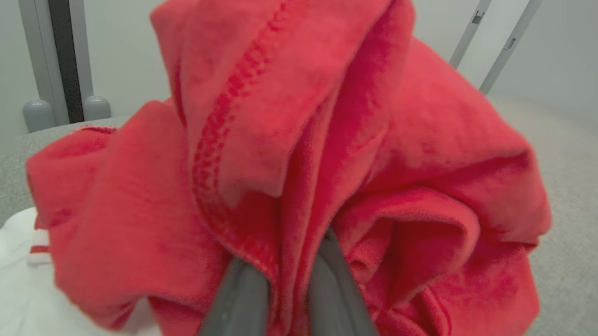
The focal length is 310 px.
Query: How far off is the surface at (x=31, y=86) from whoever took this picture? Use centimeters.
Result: 43.1 centimeters
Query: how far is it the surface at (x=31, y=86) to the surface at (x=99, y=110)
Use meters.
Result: 0.095 meters
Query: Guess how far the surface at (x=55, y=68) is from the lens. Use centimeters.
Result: 44.2 centimeters
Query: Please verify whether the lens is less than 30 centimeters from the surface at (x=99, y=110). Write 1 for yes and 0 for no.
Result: 0
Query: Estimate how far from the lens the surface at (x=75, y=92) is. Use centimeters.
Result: 47.4 centimeters
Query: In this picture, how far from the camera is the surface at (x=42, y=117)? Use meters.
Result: 0.455 meters
